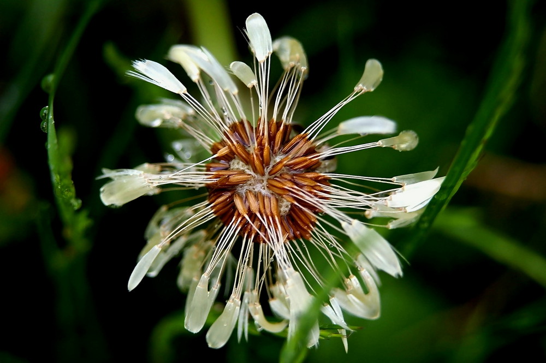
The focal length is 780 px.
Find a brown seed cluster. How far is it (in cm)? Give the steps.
Pixel: (266, 181)
Opposite edges: (229, 126), (304, 238)
Span in pixels = √((304 - 229)² + (238 - 126)²) = 135 px
Actual span ≈ 1.4 cm
Distance = focal length · actual span / span in pixels = 780 · 1.4 / 135 = 8.1 cm
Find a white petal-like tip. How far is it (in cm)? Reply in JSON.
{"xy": [156, 75], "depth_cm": 7.8}
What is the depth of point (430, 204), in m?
0.08
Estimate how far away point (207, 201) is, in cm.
8.0
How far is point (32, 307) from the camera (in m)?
0.10
